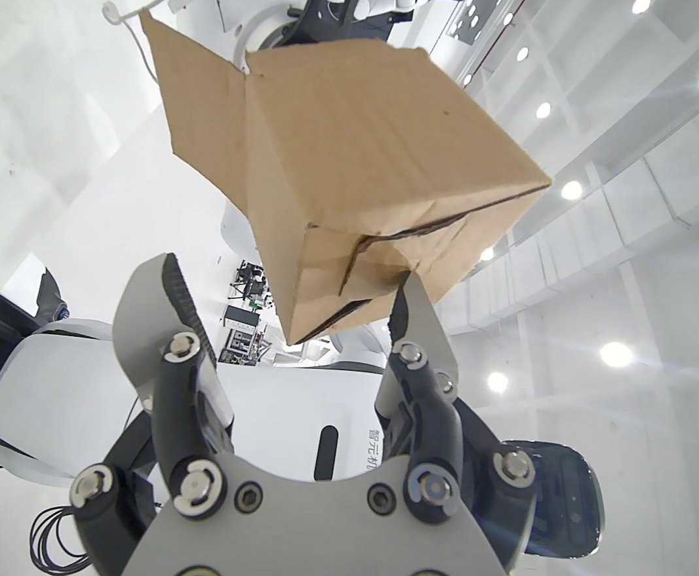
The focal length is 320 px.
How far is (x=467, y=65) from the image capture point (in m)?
6.797

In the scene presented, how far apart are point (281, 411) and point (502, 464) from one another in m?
0.400

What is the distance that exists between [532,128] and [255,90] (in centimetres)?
658.2

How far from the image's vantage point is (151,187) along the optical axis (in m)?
2.060

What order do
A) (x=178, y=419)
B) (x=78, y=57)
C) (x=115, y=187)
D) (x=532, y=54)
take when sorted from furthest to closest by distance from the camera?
(x=532, y=54) > (x=115, y=187) > (x=78, y=57) > (x=178, y=419)

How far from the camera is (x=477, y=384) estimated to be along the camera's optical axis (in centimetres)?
547.0

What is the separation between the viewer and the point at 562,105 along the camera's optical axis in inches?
189.40

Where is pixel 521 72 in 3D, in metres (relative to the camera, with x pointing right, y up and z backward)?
(3.169, 3.956, -5.784)

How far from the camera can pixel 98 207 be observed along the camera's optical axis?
155.2 cm

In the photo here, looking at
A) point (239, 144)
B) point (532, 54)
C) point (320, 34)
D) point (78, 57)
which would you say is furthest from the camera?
point (532, 54)

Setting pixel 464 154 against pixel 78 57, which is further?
pixel 78 57

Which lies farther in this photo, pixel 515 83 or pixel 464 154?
pixel 515 83

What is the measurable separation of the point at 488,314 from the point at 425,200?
21.021 feet

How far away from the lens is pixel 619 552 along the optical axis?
117.70 inches

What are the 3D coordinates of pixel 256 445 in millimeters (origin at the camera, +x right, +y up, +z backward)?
(-122, -209, -403)

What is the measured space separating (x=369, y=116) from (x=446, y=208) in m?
0.043

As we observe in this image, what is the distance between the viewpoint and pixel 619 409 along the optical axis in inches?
145.25

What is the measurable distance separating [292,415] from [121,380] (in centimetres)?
24.0

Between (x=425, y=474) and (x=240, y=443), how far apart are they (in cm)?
41.2

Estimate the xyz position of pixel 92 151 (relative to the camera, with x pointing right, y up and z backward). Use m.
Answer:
(-0.335, 0.180, -0.360)

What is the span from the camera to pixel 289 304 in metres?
0.115

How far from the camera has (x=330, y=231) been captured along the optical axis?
83 mm

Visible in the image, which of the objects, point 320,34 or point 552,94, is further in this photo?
point 552,94
